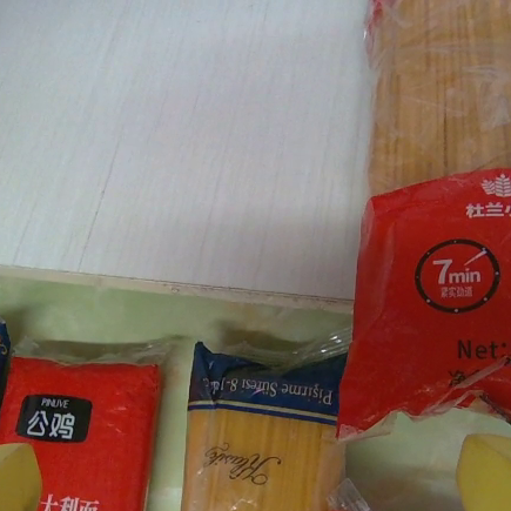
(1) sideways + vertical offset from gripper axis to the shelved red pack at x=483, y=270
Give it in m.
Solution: It's 0.063 metres to the right and 0.024 metres up.
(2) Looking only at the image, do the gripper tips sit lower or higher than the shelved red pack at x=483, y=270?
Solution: In the image, the gripper tips appear lower than the shelved red pack at x=483, y=270.
